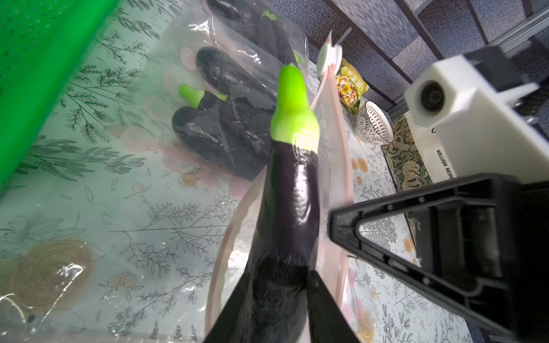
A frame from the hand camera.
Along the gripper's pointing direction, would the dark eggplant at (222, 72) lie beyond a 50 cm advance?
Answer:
no
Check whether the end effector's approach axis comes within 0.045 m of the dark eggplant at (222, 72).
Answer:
no
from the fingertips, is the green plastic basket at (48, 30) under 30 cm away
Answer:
yes
